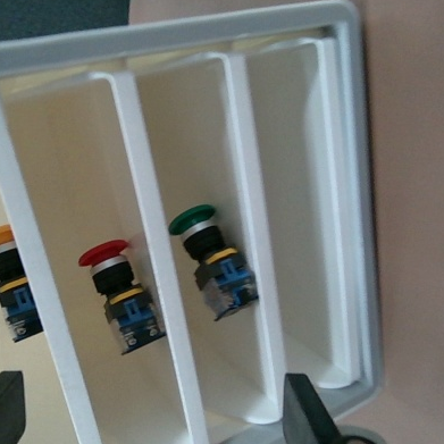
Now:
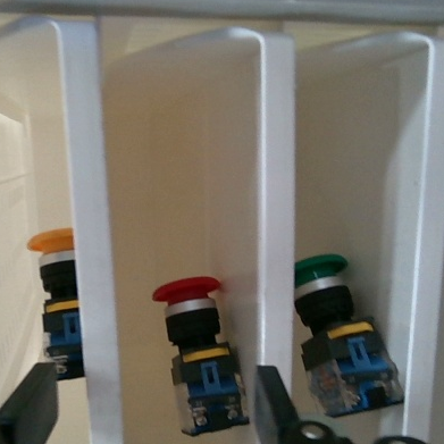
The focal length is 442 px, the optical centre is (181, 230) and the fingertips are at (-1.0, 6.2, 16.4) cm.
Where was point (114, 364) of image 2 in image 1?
[61, 317]
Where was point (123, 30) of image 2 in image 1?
[14, 83]
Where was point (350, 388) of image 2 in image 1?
[226, 294]
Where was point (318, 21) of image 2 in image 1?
[148, 54]
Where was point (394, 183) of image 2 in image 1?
[229, 149]
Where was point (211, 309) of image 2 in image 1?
[124, 262]
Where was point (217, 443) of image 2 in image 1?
[146, 353]
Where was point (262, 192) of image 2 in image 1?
[134, 180]
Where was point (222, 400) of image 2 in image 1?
[144, 324]
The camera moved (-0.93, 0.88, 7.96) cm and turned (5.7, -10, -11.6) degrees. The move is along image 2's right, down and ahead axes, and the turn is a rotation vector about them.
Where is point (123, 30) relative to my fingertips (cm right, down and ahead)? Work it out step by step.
Same point in image 1: (14, 83)
Lens distortion: small
With the camera's turn undone = (14, 83) rotated by (-5.7, 10, 11.6) degrees = (126, 115)
Disparity in y = 115 - 30 = 85 px
Pixels from centre = 115 - 230 = -115 px
Depth = (focal length * move down - pixels from centre * move ahead) / disparity = (442 * 0.88 - (-115) * 7.96) / 85 = (388.96 - (-915.4)) / 85 = 1304.36 / 85 = 15.3 cm
Right of the camera = (x - centre x) * depth / focal length = (123 - 181) * 15.3 / 442 = -2.0 cm
Down from the camera = (y - centre y) * depth / focal length = (30 - 230) * 15.3 / 442 = -6.9 cm
Offset = (right, down, depth) - fingertips = (-2.0, -6.9, 15.3) - (-1.0, 6.2, 16.4) = (-1.0, -13.1, -1.1) cm
Would the fingertips close on that exact spot? no
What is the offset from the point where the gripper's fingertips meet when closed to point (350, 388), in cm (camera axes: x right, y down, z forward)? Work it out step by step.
Same point in image 1: (226, 294)
Lens distortion: small
With the camera's turn undone = (226, 294) rotated by (-5.7, 10, 11.6) degrees = (288, 359)
Disparity in x = 288 - 350 = -62 px
Pixels from centre = 288 - 181 = 107 px
Depth = (focal length * move right - pixels from centre * move ahead) / disparity = (442 * (-0.93) - 107 * 7.96) / (-62) = (-411.06 - 851.72) / (-62) = -1262.78 / (-62) = 20.4 cm
Right of the camera = (x - centre x) * depth / focal length = (350 - 181) * 20.4 / 442 = 7.8 cm
Down from the camera = (y - centre y) * depth / focal length = (388 - 230) * 20.4 / 442 = 7.3 cm
Offset = (right, down, depth) - fingertips = (7.8, 7.3, 20.4) - (-1.0, 6.2, 16.4) = (8.8, 1.1, 4.0) cm
Would the fingertips close on that exact spot? no
